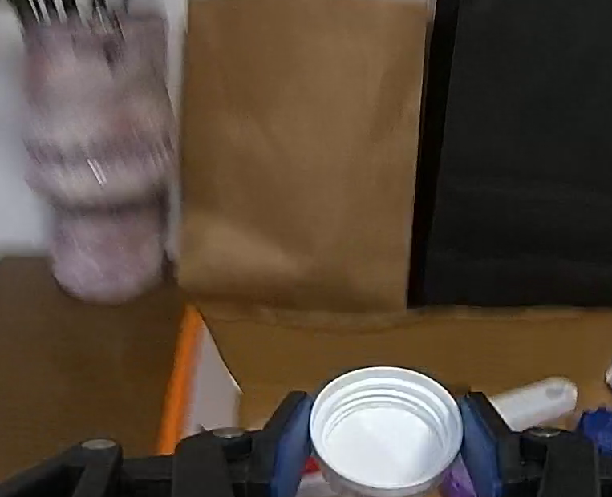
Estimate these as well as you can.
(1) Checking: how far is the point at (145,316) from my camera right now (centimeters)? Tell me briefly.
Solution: 49.7 cm.
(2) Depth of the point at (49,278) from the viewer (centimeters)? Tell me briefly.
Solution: 54.3 cm from the camera.
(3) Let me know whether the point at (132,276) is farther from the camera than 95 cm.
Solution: No.
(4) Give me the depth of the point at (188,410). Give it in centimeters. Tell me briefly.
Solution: Estimated at 30.0 cm.
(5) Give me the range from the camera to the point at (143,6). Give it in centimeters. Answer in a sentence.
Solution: It's 50.9 cm away.
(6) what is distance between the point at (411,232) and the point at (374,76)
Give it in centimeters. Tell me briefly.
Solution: Looks like 13.6 cm.
